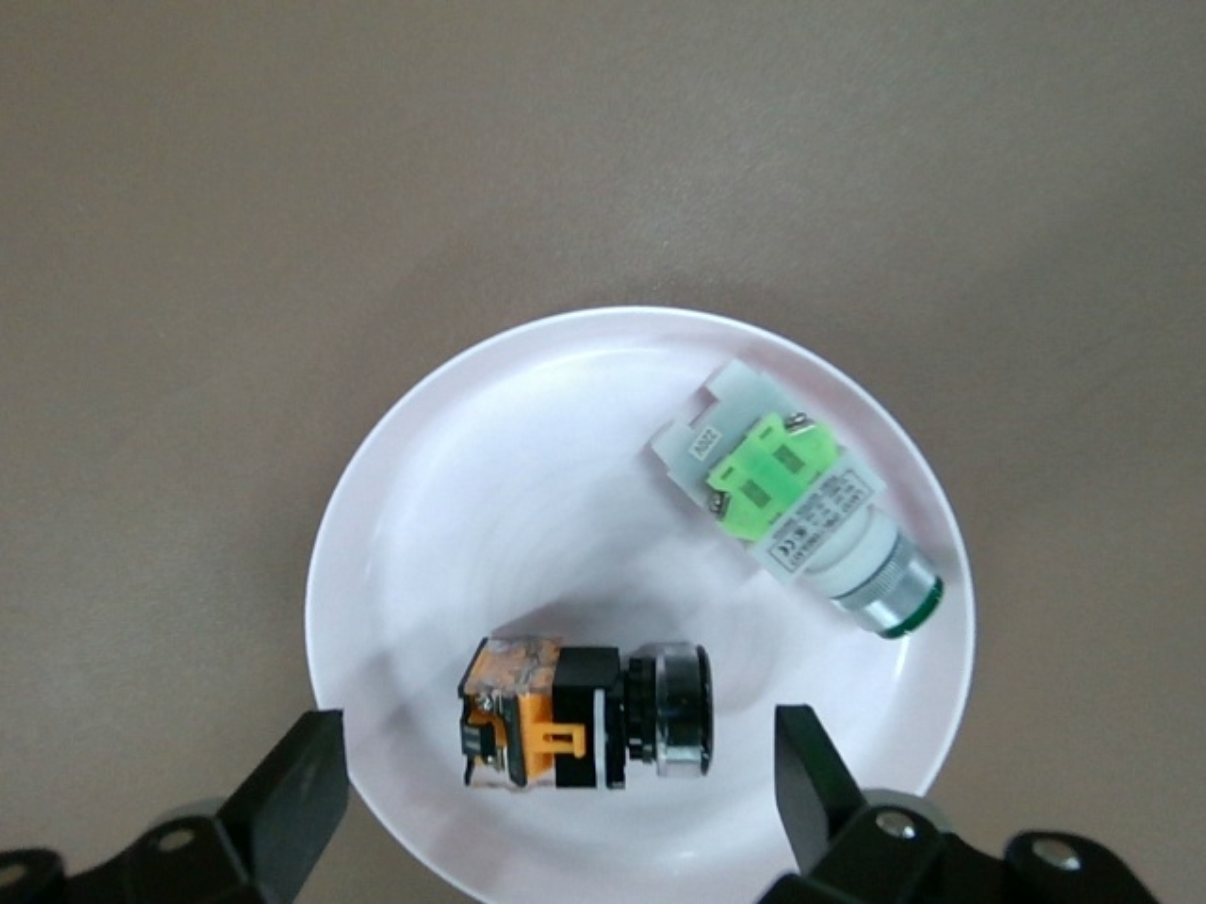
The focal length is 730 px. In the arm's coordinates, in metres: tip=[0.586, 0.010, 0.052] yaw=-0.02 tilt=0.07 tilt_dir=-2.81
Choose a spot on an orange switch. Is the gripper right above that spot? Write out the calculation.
Orange switch: pixel (586, 714)
Going straight down, the gripper lands at: (572, 664)
Error right in the image ≈ 0.004 m
Error up in the image ≈ -0.010 m
Image right, in the arm's axes = (cos(yaw), sin(yaw)) = (cos(-0.02), sin(-0.02)) = (1.000, -0.020)
Image up, in the arm's axes = (-sin(yaw), cos(yaw)) = (0.020, 1.000)
Move = error right * image right + error up * image up = 0.004 * (1.000, -0.020) + (-0.010) * (0.020, 1.000) = (0.004, -0.010) m
New position = tip + move = (0.586, 0.010) + (0.004, -0.010) = (0.590, 0.000) m
Length of the move = sqrt(0.004^2 + (-0.010)^2) = 0.011 m
Lined up (within 0.02 m)? 0.011 < 0.02, so yes
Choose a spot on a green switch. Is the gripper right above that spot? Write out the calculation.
Green switch: pixel (801, 500)
Going straight down, the gripper lands at: (572, 664)
Error right in the image ≈ 0.058 m
Error up in the image ≈ 0.045 m
Image right, in the arm's axes = (cos(yaw), sin(yaw)) = (cos(-0.02), sin(-0.02)) = (1.000, -0.020)
Image up, in the arm's axes = (-sin(yaw), cos(yaw)) = (0.020, 1.000)
Move = error right * image right + error up * image up = 0.058 * (1.000, -0.020) + 0.045 * (0.020, 1.000) = (0.059, 0.044) m
New position = tip + move = (0.586, 0.010) + (0.059, 0.044) = (0.645, 0.054) m
Length of the move = sqrt(0.059^2 + 0.044^2) = 0.074 m
Lined up (within 0.02 m)? 0.074 >= 0.02, so no
